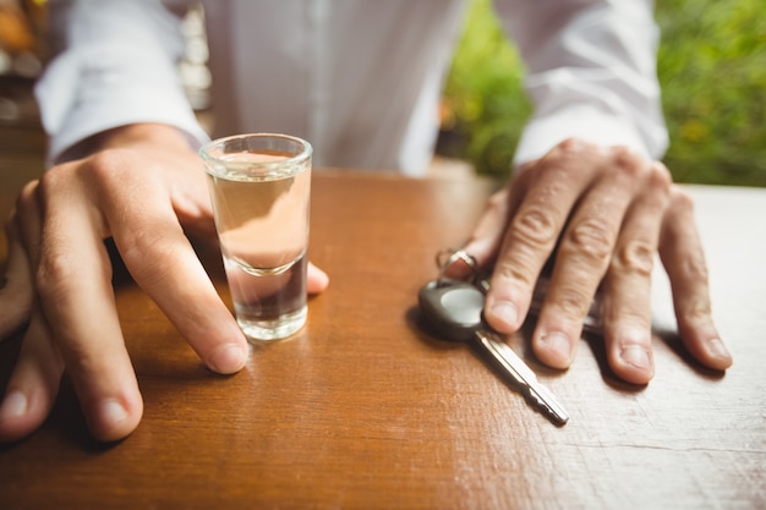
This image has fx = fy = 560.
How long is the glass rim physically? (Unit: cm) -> 3.8
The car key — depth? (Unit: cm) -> 20.5
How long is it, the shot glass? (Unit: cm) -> 7.2
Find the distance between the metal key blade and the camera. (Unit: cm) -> 18.9
